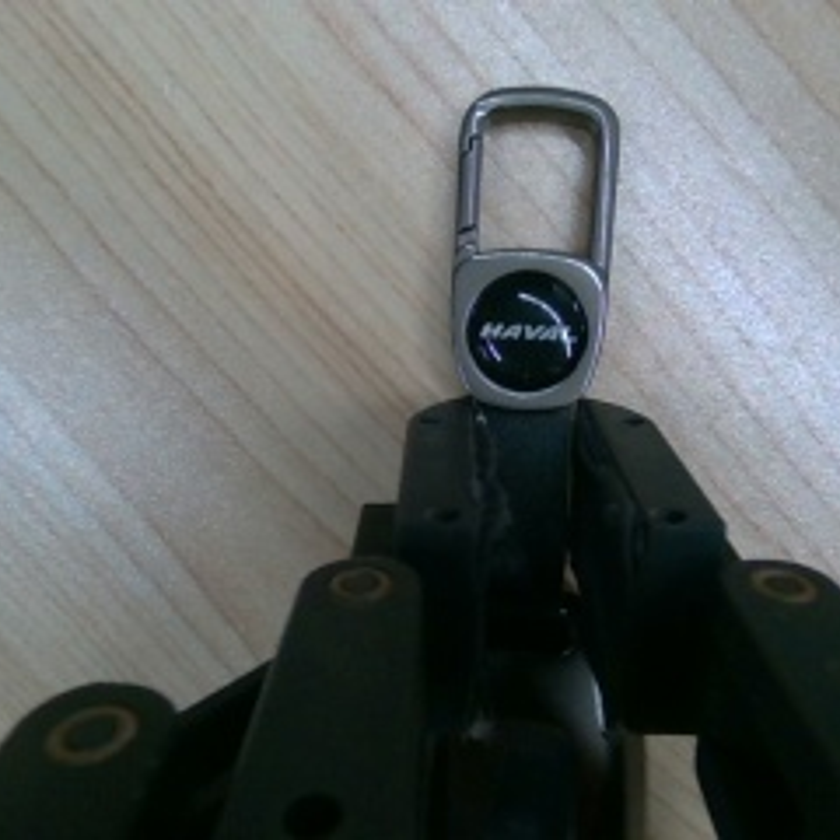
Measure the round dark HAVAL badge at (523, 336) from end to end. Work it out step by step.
Real size ≈ 1.3 cm
Endpoints: (486, 374), (568, 292)
Apparent size = sqrt((568 - 486)^2 + (374 - 292)^2) = 116 px
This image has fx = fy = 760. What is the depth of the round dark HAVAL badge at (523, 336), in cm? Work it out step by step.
Depth = focal length * real size / apparent size = 760 * 1.3 / 116 = 8.5 cm
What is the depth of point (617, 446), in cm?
8.1
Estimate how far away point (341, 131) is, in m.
0.106
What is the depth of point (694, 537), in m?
0.070
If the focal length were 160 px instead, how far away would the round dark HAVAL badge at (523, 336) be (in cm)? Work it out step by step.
Depth = focal length * real size / apparent size = 160 * 1.3 / 116 = 1.8 cm
